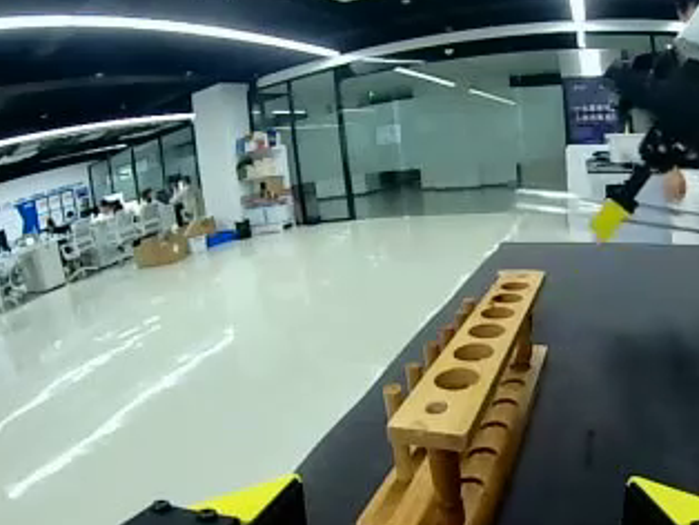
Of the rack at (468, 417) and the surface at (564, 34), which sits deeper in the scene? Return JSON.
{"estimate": "surface at (564, 34)"}
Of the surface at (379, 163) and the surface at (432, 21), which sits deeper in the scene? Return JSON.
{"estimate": "surface at (379, 163)"}
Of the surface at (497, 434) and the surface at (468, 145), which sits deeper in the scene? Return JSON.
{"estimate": "surface at (468, 145)"}
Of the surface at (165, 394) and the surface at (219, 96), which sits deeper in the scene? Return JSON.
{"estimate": "surface at (219, 96)"}
